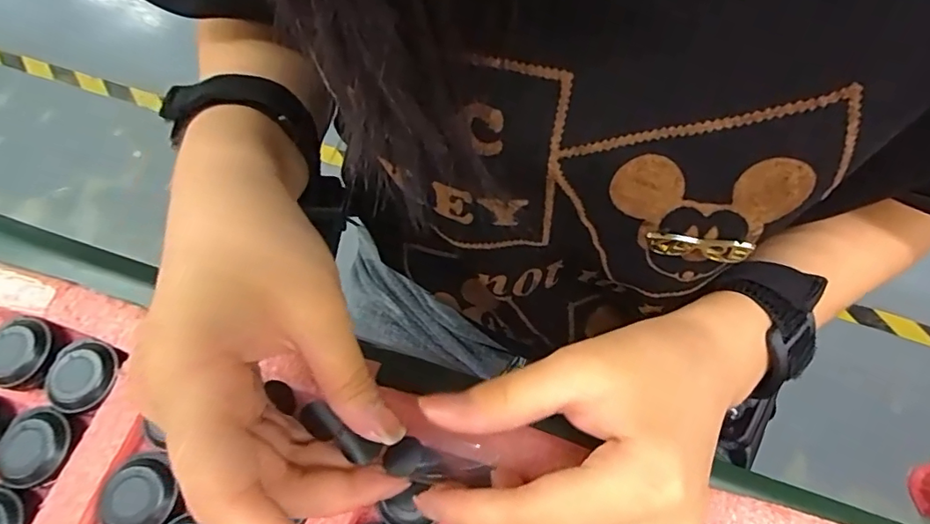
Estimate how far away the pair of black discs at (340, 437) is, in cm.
17.4
